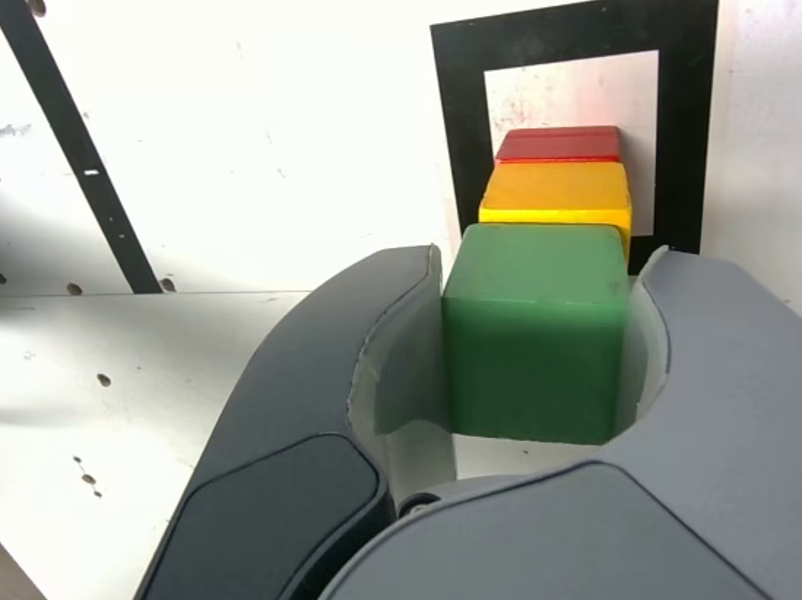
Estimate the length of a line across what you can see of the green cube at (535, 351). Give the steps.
Physical size ≈ 5.1 cm
Edge pixels: (534, 439), (537, 225)
Size in pixels = √((537 - 534)² + (439 - 225)²) = 214 px
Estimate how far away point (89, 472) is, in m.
0.42
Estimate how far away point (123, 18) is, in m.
0.23
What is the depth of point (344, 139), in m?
0.24
